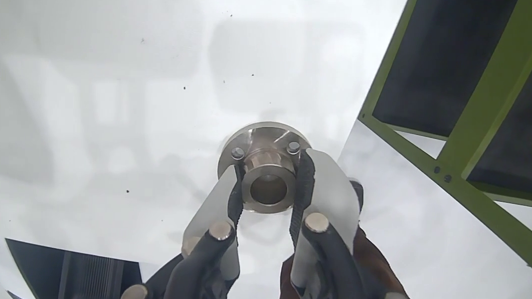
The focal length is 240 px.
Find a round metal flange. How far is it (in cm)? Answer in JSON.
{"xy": [272, 146], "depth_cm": 12.8}
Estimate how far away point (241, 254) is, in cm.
17.9
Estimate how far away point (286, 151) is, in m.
0.13
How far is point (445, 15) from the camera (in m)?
0.51
